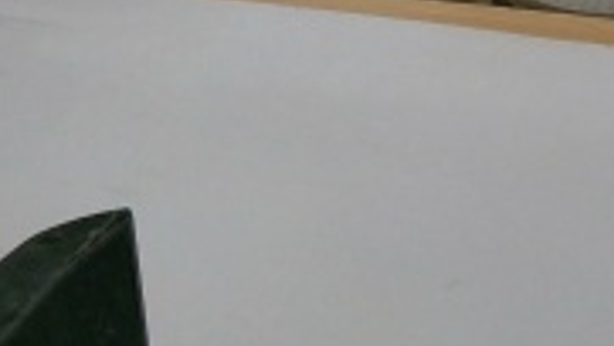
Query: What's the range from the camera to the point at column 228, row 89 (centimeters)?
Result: Approximately 39.6 centimeters.
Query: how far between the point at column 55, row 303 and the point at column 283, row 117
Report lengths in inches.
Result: Approximately 11.4 inches.
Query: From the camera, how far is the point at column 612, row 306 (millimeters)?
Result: Approximately 227 millimeters.
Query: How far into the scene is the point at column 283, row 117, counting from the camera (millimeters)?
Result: Approximately 365 millimeters.
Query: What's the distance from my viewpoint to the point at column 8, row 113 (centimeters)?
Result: Approximately 39.9 centimeters.
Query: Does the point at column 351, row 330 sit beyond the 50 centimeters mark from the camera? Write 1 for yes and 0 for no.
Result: 0
